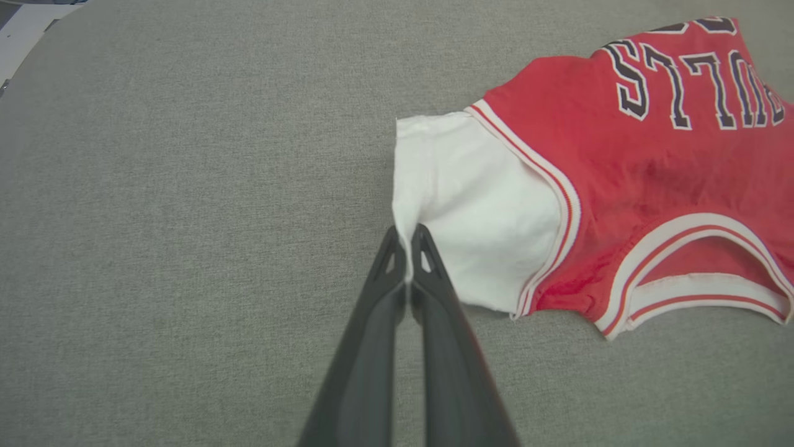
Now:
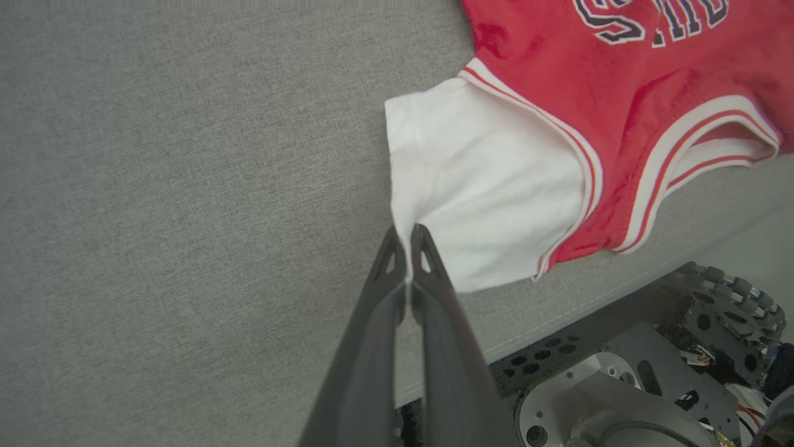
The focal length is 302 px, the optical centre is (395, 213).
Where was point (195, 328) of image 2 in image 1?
[215, 427]
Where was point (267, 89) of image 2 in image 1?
[342, 222]
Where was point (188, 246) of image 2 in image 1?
[236, 346]
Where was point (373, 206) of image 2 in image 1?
[406, 350]
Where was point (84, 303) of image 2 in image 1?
[133, 373]
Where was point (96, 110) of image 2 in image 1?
[203, 209]
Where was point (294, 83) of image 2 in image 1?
[365, 222]
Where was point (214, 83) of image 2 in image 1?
[301, 209]
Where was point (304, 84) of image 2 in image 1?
[373, 224]
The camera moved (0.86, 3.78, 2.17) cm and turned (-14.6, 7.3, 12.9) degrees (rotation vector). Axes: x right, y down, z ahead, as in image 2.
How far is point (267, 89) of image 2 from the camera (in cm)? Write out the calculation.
Match in image 1: (342, 222)
Lens distortion: small
Without the rotation = (342, 222) rotated by (14.6, -7.3, -12.9) degrees = (294, 160)
Disparity in y = 160 − 89 = 71 px
Pixels from centre = 160 − 213 = -53 px
Depth = (focal length × move down − pixels from centre × move ahead) / disparity = (302 × 3.78 − (-53) × 2.17) / 71 = (1141.56 − (-115.01)) / 71 = 1256.57 / 71 = 17.7 cm
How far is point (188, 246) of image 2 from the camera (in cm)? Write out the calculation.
Match in image 1: (236, 346)
Lens distortion: small
Without the rotation = (236, 346) rotated by (14.6, -7.3, -12.9) degrees = (226, 303)
Disparity in y = 303 − 246 = 57 px
Pixels from centre = 303 − 213 = 90 px
Depth = (focal length × move down − pixels from centre × move ahead) / disparity = (302 × 3.78 − 90 × 2.17) / 57 = (1141.56 − 195.3) / 57 = 946.26 / 57 = 16.6 cm
